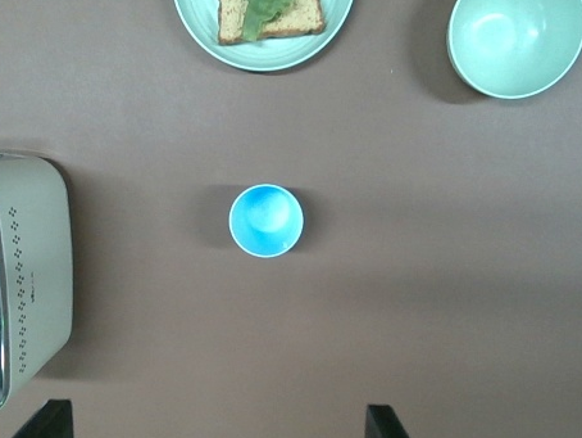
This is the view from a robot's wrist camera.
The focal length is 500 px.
Query: Distance between pixel (189, 220) and pixel (530, 330) please
In cm, please. Roughly is fine. Tell me briefly.
Result: Straight-line distance, pixel (189, 220) to pixel (530, 330): 45 centimetres.
Query: How far from the camera would you say pixel (189, 220) is? In cm, please. Roughly is fine. Tell me briefly.
Result: The distance from the camera to pixel (189, 220) is 60 centimetres.
Query: If I'm looking through this camera, how far away is pixel (523, 85)? In cm, please. Roughly is fine. Tell me briefly.
Result: Pixel (523, 85) appears at a camera distance of 56 centimetres.
